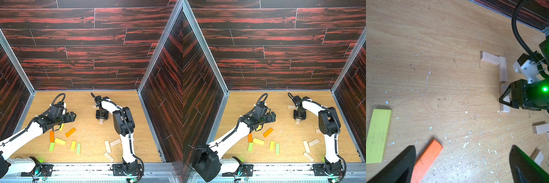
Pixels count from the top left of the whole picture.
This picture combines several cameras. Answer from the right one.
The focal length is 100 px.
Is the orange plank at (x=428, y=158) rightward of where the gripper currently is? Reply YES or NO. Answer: NO
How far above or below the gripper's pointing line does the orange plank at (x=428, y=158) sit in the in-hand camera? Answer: Approximately 0.129 m down.
